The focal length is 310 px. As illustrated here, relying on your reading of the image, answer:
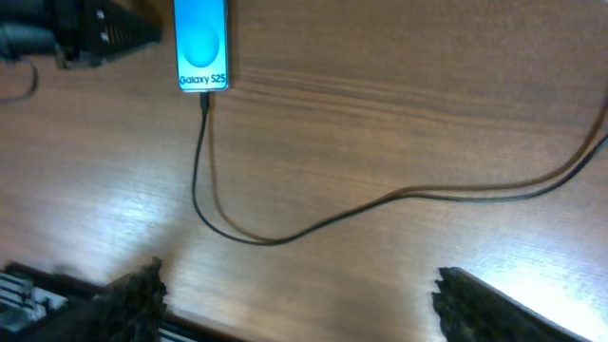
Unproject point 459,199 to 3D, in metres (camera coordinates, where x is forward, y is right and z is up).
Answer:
(0.301, 0.155, -0.029)

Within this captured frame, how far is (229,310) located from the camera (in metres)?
0.41

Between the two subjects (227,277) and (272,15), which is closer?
(272,15)

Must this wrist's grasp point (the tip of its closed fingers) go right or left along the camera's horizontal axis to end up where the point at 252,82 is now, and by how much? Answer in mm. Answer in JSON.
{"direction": "left", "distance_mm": 55}

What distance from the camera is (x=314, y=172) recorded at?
0.34 m

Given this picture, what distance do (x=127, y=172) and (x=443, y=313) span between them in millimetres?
442

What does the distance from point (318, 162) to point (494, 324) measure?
27.6 centimetres

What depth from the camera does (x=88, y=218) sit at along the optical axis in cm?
46.7

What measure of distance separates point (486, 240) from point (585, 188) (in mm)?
92

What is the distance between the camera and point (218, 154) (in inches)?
14.83

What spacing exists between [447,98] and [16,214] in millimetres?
679

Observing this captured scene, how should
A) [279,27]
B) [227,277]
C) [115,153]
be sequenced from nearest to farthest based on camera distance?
[279,27] < [227,277] < [115,153]

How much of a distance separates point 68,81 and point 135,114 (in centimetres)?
12.6

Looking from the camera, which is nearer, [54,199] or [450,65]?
[450,65]

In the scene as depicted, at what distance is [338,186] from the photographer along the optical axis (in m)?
0.34

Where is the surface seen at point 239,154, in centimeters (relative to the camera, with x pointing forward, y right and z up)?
(36.8, -7.3, 1.9)

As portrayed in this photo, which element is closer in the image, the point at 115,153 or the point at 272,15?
the point at 272,15

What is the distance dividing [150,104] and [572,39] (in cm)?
44.5

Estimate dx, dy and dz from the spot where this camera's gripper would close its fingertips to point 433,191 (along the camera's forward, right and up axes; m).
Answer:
(0.212, 0.132, 0.014)

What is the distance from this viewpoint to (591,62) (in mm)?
253

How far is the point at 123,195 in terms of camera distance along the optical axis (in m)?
0.44

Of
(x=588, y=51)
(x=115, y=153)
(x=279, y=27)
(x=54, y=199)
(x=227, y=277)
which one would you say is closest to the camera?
(x=588, y=51)

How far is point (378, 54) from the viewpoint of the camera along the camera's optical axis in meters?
0.30

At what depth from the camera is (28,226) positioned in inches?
20.30

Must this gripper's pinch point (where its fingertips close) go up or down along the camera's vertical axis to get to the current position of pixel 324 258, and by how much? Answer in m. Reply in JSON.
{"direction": "down", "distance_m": 0.067}

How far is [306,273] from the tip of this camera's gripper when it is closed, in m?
0.28

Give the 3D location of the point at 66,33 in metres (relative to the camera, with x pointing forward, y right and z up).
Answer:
(0.280, -0.216, 0.125)
